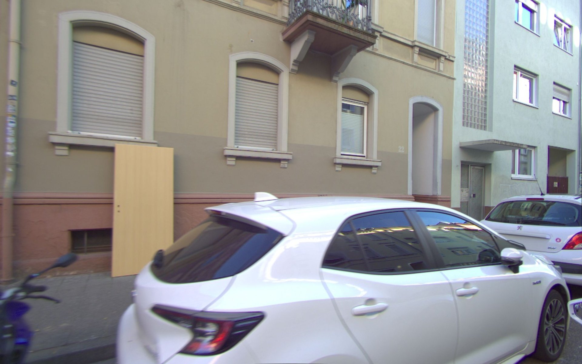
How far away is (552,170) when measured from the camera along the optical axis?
14.7m

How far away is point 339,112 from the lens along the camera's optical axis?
7329 millimetres

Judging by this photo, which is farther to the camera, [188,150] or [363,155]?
[363,155]

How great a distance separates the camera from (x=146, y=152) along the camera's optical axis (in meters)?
4.83

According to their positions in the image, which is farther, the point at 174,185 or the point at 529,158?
the point at 529,158

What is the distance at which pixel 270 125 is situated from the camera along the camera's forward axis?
250 inches

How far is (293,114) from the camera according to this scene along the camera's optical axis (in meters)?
6.43

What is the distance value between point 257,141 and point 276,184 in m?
0.94

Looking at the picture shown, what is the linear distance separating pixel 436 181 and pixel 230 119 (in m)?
6.42

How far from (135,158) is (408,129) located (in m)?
6.73

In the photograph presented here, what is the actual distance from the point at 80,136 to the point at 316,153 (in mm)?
4311

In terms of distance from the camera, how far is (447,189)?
360 inches

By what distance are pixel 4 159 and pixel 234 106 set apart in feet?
11.5

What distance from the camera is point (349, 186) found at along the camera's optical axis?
7.20m

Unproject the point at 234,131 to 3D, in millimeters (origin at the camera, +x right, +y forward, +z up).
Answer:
(-1170, 5928, 1000)

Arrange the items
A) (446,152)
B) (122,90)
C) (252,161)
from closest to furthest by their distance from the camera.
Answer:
(122,90), (252,161), (446,152)

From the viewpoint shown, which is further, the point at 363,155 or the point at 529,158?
the point at 529,158

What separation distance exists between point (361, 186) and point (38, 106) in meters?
6.29

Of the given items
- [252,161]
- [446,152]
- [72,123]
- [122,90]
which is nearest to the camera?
[72,123]

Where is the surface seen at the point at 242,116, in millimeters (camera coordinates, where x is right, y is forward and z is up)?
(-1019, 6013, 1302)

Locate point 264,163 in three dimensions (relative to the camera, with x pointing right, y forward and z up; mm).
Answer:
(-595, 6093, 415)

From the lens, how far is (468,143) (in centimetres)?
917

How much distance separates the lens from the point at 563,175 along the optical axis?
554 inches
